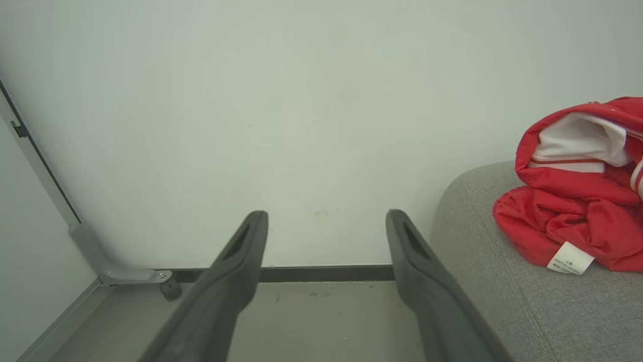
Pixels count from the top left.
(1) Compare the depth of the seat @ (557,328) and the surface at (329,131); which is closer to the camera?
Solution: the seat @ (557,328)
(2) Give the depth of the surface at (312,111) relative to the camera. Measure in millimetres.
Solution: 595 millimetres
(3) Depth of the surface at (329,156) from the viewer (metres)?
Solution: 0.631 metres
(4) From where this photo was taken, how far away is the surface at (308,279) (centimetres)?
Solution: 79.6 centimetres
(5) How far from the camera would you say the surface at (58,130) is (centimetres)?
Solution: 69.9 centimetres
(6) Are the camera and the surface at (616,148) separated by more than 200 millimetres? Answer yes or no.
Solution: yes
